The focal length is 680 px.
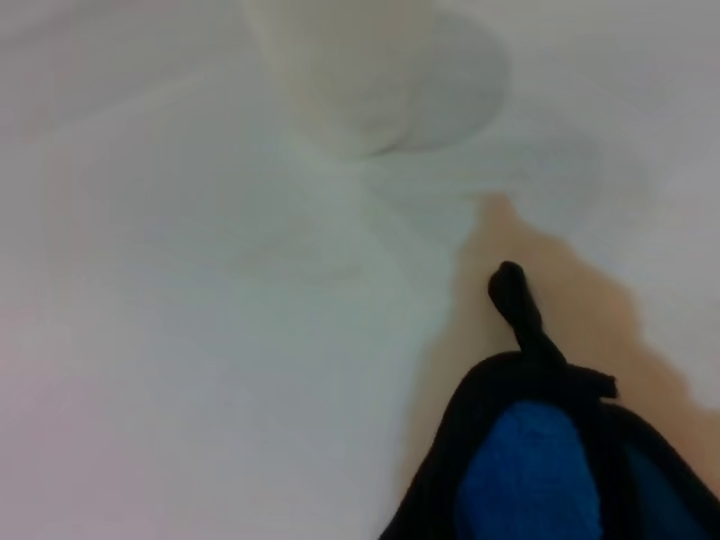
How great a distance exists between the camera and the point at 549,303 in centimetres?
21.4

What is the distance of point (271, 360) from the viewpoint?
0.698 feet

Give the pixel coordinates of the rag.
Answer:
(529, 478)

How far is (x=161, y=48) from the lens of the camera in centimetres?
28.6

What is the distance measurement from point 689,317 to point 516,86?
0.106 metres

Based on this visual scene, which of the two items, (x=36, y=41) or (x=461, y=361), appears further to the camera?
(x=36, y=41)

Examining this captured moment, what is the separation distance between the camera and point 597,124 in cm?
24.7

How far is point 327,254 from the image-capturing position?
9.05 inches

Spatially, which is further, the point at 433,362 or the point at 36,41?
the point at 36,41

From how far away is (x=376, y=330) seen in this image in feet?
0.704

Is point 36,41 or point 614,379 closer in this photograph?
point 614,379

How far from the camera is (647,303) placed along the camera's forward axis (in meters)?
0.212

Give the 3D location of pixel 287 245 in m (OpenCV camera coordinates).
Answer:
(-0.027, -0.009, 0.233)

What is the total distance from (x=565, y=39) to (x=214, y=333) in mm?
174

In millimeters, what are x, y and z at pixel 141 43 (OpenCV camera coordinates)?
(-95, -96, 288)

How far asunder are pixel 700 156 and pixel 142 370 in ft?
0.653

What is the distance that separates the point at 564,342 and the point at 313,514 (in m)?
0.089

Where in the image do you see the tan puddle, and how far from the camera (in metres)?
[568, 309], 0.213 metres

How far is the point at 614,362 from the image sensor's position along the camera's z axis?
0.203 metres
